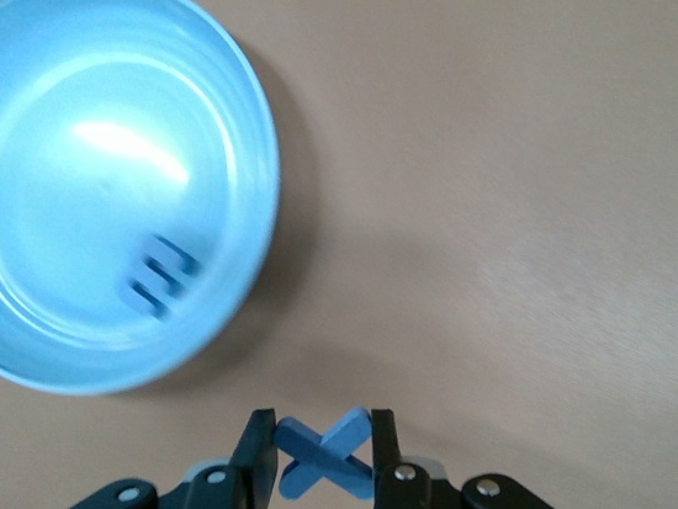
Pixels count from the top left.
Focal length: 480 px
Prompt: Depth estimate for point (637, 72), please. Roughly is fine. Don't use digits.
Response: twenty centimetres

Prompt: Estimate how far from the lens point (616, 187) is. Roughly is fine. Don't use digits.
Response: twenty centimetres

Prompt: distance camera the blue plate @ (56, 110)
Roughly is fine. Don't use digits.
Response: twenty-four centimetres

Prompt: At what distance from the camera does point (80, 382) appear? Roughly is fine. Don't use digits.
Response: twenty-one centimetres

Prompt: Point (80, 382) to the blue plate @ (56, 110), how far? Roughly is fine. Don't use digits.
Response: fourteen centimetres

